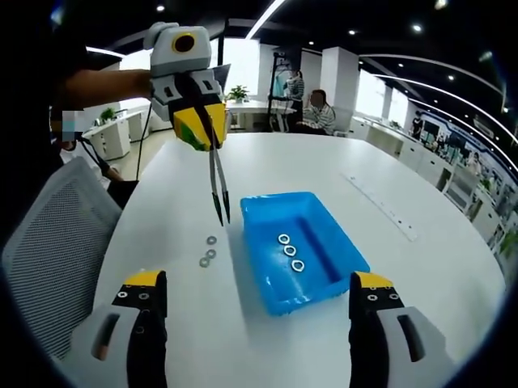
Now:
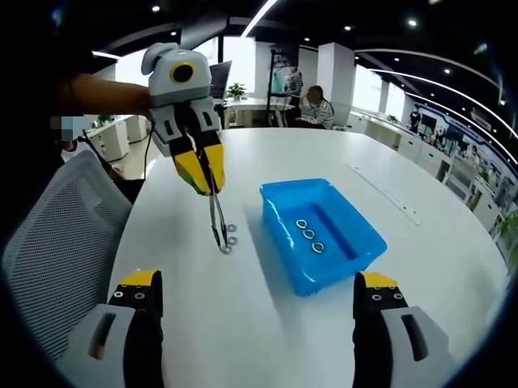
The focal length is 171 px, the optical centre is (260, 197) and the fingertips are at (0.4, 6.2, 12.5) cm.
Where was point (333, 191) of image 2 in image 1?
[319, 205]
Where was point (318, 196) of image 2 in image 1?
[304, 209]
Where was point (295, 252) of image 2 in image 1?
[270, 271]
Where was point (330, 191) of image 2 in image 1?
[316, 205]
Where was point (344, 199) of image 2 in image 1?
[329, 215]
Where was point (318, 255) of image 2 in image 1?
[297, 274]
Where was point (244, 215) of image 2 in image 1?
[224, 227]
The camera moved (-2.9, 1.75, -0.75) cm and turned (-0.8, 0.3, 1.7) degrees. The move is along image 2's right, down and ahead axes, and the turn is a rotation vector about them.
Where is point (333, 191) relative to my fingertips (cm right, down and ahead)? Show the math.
Match in image 1: (319, 205)
Lens distortion: too large to triangulate
Estimated depth ~ 26.5 cm
Right of the camera ~ 12.0 cm
Down from the camera ~ -1.1 cm
Offset = (right, down, depth) - fingertips = (12.0, -1.1, 26.5) - (0.4, 6.2, 12.5) = (11.6, -7.3, 14.0) cm
Between the fingers? no
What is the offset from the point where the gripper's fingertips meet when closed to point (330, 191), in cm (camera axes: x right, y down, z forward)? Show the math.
Match in image 1: (316, 205)
Lens distortion: too large to triangulate
Estimated depth ~ 27.0 cm
Right of the camera ~ 11.8 cm
Down from the camera ~ -1.1 cm
Offset = (right, down, depth) - fingertips = (11.8, -1.1, 27.0) - (0.4, 6.2, 12.5) = (11.4, -7.3, 14.5) cm
Between the fingers? no
